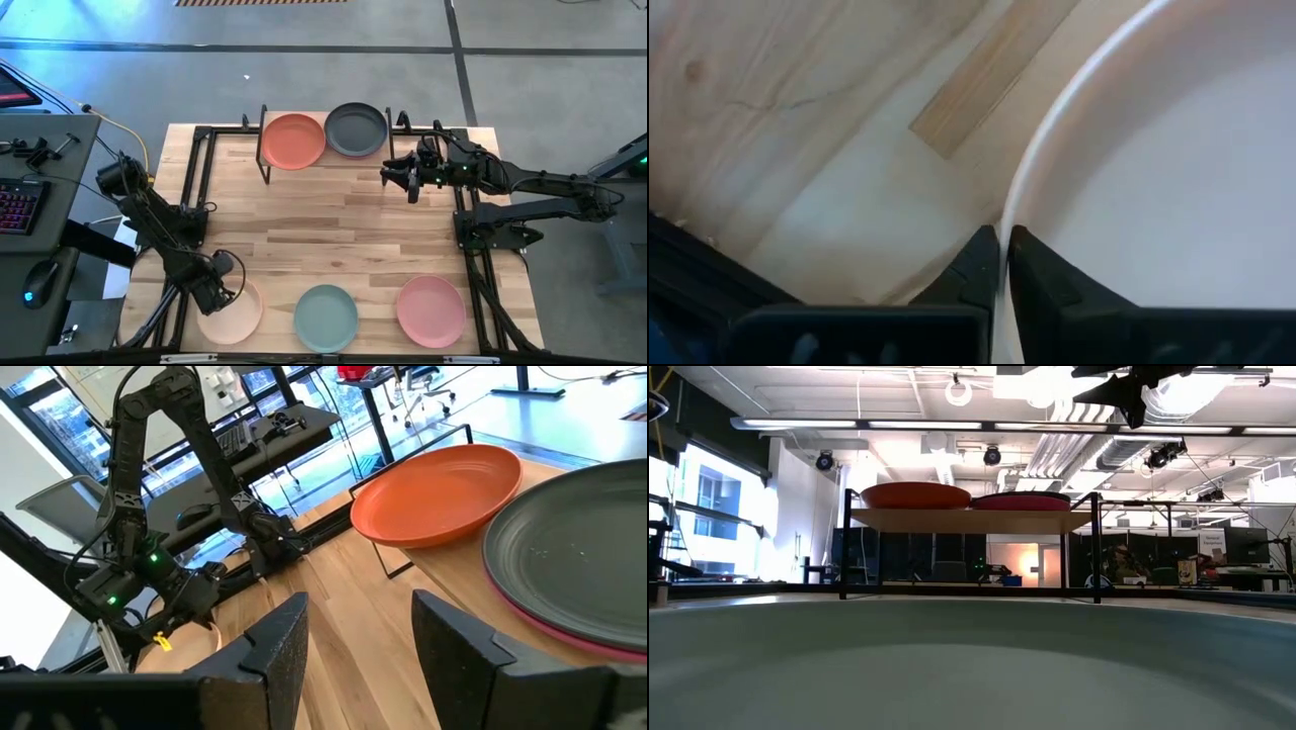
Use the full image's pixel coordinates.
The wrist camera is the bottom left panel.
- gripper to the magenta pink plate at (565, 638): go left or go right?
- Right.
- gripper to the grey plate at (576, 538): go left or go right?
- Right.
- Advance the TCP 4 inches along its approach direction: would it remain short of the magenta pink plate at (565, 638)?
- No.
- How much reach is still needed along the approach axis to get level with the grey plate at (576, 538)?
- Approx. 6.5 inches.
